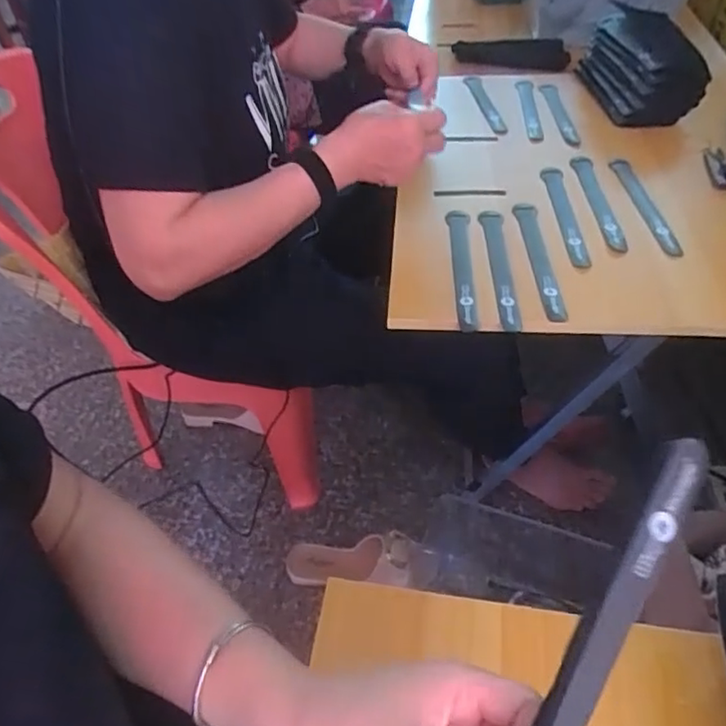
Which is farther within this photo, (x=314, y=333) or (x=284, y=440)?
(x=284, y=440)

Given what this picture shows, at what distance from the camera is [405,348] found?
2.436ft

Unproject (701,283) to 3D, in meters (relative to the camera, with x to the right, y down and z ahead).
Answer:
(0.338, -0.080, 0.606)

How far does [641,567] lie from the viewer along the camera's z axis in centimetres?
26.6

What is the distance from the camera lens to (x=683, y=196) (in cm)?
78.4

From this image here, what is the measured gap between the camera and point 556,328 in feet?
1.904

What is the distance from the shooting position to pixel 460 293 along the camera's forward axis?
61.1 cm

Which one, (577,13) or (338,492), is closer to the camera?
(338,492)

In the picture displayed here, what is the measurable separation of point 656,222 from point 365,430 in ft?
2.268

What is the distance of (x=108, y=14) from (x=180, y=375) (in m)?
0.491

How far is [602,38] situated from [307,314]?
68.1 cm

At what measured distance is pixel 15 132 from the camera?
1.054m

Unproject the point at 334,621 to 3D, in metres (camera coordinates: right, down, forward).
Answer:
(-0.020, 0.185, 0.434)

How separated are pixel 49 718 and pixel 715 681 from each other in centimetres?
39.5

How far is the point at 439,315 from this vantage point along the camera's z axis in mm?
597

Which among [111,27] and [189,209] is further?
[111,27]

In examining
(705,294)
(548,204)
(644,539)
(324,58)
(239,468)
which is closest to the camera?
(644,539)

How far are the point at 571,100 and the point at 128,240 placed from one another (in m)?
0.772

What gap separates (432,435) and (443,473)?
9.4cm

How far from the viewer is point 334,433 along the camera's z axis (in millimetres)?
1235

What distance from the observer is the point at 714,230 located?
2.335 feet

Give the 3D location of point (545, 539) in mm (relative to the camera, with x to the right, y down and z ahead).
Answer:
(301, 290, 1001)

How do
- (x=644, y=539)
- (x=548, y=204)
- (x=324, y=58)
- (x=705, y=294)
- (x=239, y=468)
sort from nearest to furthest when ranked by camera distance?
(x=644, y=539) → (x=705, y=294) → (x=548, y=204) → (x=324, y=58) → (x=239, y=468)
